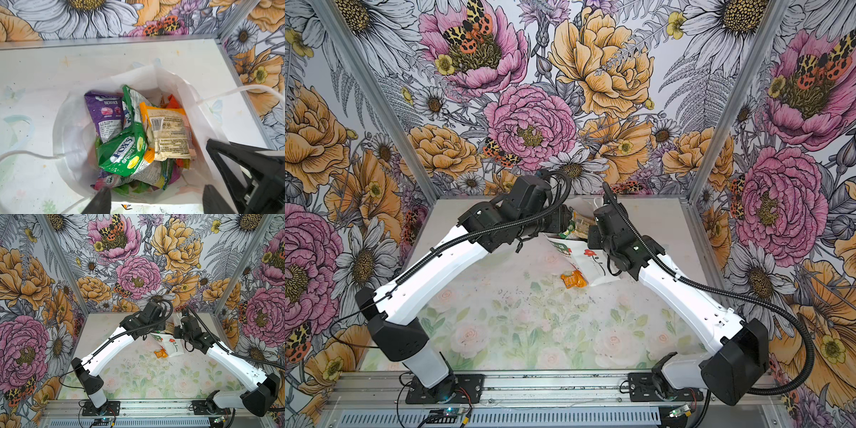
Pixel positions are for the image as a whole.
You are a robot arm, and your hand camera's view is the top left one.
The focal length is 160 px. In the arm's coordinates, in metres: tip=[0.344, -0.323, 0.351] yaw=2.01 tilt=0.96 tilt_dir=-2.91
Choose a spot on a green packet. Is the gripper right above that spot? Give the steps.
Green packet: at (126, 152)
Spot straight below the gripper: (125, 193)
Error right in the image ≈ -0.009 m
Error up in the image ≈ 0.044 m
Image right, in the arm's axes = (cos(yaw), sin(yaw)) = (cos(2.01), sin(2.01)) = (-0.425, 0.905)
Image up, in the arm's axes = (-sin(yaw), cos(yaw)) = (-0.905, -0.425)
Move = error right · image right + error up · image up = -0.009 · (-0.425, 0.905) + 0.044 · (-0.905, -0.425) = (-0.036, -0.027) m
Goal = tip + move = (0.344, -0.323) + (-0.036, -0.027) = (0.308, -0.350) m
Distance to move = √((-0.036)² + (-0.027)²) = 0.045 m
Lined up (within 0.02 m)? 0.045 ≥ 0.02, so no
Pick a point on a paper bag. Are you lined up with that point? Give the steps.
Paper bag: at (73, 125)
Spot straight below the gripper: (125, 193)
Error right in the image ≈ -0.081 m
Error up in the image ≈ 0.081 m
Image right, in the arm's axes = (cos(yaw), sin(yaw)) = (cos(2.01), sin(2.01)) = (-0.425, 0.905)
Image up, in the arm's axes = (-sin(yaw), cos(yaw)) = (-0.905, -0.425)
Move = error right · image right + error up · image up = -0.081 · (-0.425, 0.905) + 0.081 · (-0.905, -0.425) = (-0.039, -0.108) m
Goal = tip + move = (0.344, -0.323) + (-0.039, -0.108) = (0.305, -0.431) m
Distance to move = √((-0.039)² + (-0.108)²) = 0.115 m
Lined up (within 0.02 m)? 0.115 ≥ 0.02, so no
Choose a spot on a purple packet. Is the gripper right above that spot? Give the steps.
Purple packet: at (106, 115)
Spot straight below the gripper: (125, 193)
Error right in the image ≈ -0.040 m
Error up in the image ≈ 0.096 m
Image right, in the arm's axes = (cos(yaw), sin(yaw)) = (cos(2.01), sin(2.01)) = (-0.425, 0.905)
Image up, in the arm's axes = (-sin(yaw), cos(yaw)) = (-0.905, -0.425)
Move = error right · image right + error up · image up = -0.040 · (-0.425, 0.905) + 0.096 · (-0.905, -0.425) = (-0.070, -0.077) m
Goal = tip + move = (0.344, -0.323) + (-0.070, -0.077) = (0.274, -0.400) m
Distance to move = √((-0.070)² + (-0.077)²) = 0.104 m
Lined up (within 0.02 m)? 0.104 ≥ 0.02, so no
